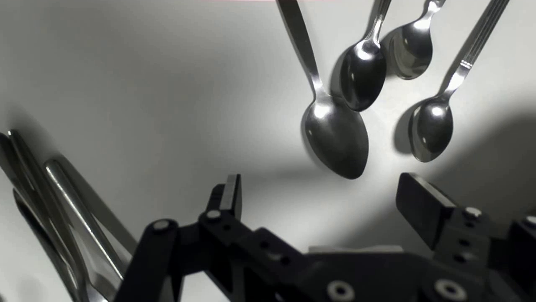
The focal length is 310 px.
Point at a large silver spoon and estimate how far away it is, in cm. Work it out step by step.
Pixel: (363, 67)
Edges: (346, 53), (383, 56)
Span in the image = sqrt((383 - 346)**2 + (56 - 53)**2) = 37 px
True span ~ 2.4 cm
Depth = focal length * true span / span in the image = 310 * 2.4 / 37 = 20.1 cm
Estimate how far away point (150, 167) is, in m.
0.22
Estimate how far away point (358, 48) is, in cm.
19.1
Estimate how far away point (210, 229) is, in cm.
10.6
